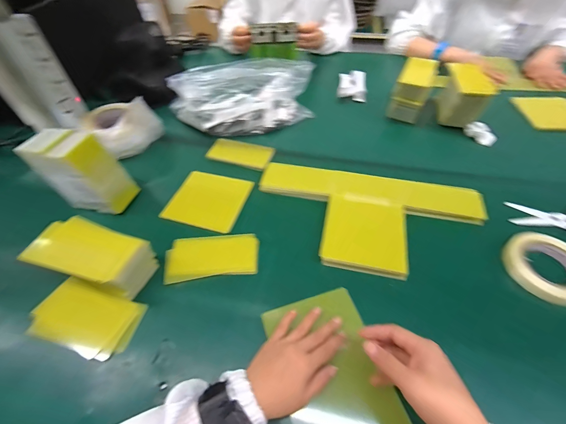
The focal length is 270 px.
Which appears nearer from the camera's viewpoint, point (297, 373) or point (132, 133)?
point (297, 373)

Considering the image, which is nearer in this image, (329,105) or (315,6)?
(329,105)

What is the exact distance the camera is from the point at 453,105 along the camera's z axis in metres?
0.65

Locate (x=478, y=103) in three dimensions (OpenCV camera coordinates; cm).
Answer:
(45.4, -25.3, 62.9)

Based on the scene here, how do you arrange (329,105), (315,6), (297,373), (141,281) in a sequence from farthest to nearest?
(315,6) → (329,105) → (141,281) → (297,373)

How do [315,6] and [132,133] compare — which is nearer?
[132,133]

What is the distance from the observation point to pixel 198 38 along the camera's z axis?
3.451 ft

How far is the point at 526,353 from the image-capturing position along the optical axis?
360 mm

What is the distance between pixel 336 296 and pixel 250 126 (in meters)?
0.47

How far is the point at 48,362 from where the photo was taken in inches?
14.48

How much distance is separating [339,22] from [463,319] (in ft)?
3.64

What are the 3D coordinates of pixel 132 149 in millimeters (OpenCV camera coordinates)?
(-353, -146, 634)

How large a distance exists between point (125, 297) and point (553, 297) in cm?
64.3

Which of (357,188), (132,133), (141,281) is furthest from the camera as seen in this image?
(132,133)

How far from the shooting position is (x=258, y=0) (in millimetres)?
1007

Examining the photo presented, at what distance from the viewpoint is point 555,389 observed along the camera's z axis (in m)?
0.51

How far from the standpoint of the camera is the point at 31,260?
376 mm

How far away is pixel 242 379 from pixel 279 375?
1.68 inches

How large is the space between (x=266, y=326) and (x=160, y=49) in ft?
2.77

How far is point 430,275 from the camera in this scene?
0.48 metres

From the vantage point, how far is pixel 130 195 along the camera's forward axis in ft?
1.76

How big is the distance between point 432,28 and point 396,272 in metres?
0.88

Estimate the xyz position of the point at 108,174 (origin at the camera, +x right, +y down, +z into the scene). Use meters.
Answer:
(-0.324, -0.070, 0.502)
